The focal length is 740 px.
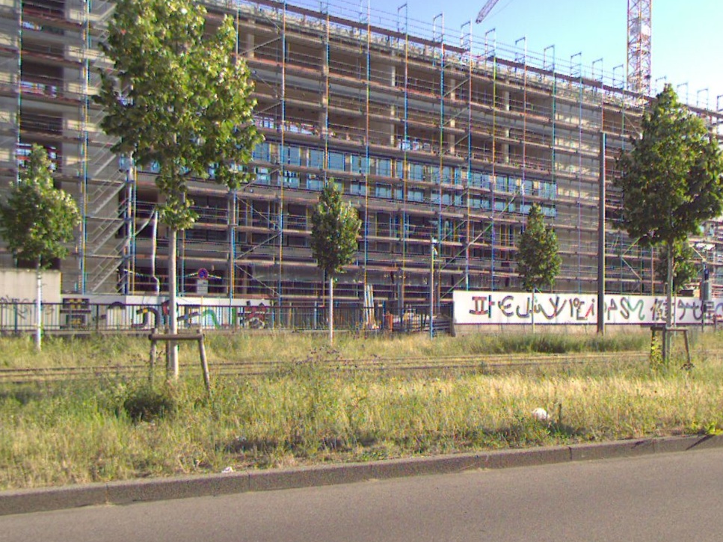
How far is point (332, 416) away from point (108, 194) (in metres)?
38.9

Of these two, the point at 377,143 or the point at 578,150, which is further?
the point at 578,150

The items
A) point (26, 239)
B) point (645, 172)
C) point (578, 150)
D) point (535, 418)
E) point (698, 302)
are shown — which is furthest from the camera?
point (578, 150)

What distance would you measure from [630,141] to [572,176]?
4945 centimetres

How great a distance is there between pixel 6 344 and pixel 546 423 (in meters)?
18.6

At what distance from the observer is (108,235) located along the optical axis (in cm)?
4361

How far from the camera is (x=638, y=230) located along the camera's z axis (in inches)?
570

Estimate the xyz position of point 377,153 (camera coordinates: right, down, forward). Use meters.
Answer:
(1.22, -8.29, 54.38)

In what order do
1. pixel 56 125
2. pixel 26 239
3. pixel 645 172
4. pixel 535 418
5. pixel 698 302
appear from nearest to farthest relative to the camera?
1. pixel 535 418
2. pixel 645 172
3. pixel 26 239
4. pixel 56 125
5. pixel 698 302

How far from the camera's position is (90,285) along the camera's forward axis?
43.0m

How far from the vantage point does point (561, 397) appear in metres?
9.54

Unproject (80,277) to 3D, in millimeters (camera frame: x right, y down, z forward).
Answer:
(-15913, 379, 42826)

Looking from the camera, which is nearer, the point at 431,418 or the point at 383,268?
the point at 431,418

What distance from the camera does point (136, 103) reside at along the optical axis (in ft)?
29.6

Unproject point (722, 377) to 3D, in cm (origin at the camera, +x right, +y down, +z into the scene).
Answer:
(633, 180, 1250)

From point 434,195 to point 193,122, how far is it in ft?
147

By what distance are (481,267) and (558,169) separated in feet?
35.6

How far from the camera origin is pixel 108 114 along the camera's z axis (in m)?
9.53

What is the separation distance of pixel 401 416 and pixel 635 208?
25.7 ft

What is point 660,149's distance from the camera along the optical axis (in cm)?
1451

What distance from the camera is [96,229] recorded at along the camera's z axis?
142 feet

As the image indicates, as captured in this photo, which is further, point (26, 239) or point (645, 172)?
point (26, 239)

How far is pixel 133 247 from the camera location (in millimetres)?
44483
